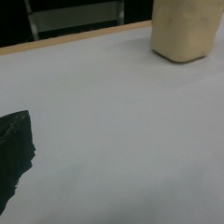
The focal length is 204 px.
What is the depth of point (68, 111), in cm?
23.4
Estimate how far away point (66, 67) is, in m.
0.317
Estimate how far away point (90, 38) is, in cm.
41.2
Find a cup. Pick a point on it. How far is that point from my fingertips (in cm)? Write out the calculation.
Where the fingertips would meet: pixel (130, 125), depth ≈ 11.4 cm
Cup: pixel (187, 29), depth ≈ 27.9 cm
Ahead = object depth - fingertip depth = 27.9 - 11.4 = 16.5 cm
Right of the fingertips ≈ 9.3 cm
Down from the fingertips ≈ -12.2 cm
Total distance = sqrt(ahead^2 + right^2 + down^2) = sqrt(16.5^2 + 9.3^2 + (-12.2)^2) = 22.5 cm
